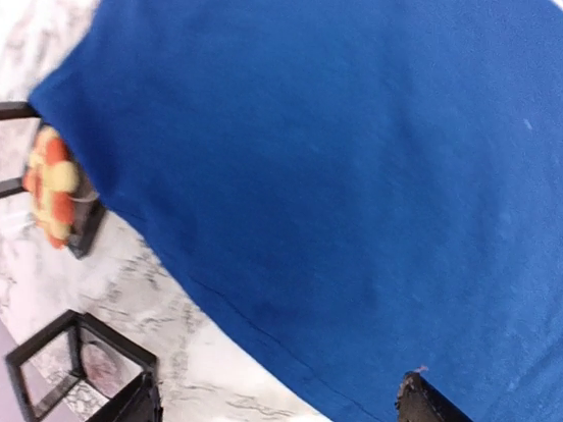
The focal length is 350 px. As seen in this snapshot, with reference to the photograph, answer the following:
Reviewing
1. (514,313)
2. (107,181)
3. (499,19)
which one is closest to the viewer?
(499,19)

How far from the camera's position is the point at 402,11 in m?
0.12

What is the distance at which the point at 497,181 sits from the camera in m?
0.12

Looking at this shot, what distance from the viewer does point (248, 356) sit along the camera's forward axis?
17.6 centimetres

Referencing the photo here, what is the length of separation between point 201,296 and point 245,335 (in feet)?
0.10

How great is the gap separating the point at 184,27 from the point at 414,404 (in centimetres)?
17.4

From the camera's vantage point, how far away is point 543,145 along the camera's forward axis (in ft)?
0.36

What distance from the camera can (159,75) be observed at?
15.4 cm

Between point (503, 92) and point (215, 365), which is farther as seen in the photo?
point (215, 365)

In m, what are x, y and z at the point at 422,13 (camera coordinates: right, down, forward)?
(0.055, -0.077, 0.113)

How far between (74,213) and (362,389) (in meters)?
0.18

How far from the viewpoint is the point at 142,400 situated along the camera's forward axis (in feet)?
0.26

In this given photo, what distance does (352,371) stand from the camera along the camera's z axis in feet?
0.51

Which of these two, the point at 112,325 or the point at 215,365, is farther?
the point at 112,325

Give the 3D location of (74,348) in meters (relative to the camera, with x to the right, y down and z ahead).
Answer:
(-0.157, 0.104, 0.218)

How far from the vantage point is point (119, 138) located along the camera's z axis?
16.6 cm

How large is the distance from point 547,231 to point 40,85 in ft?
0.90
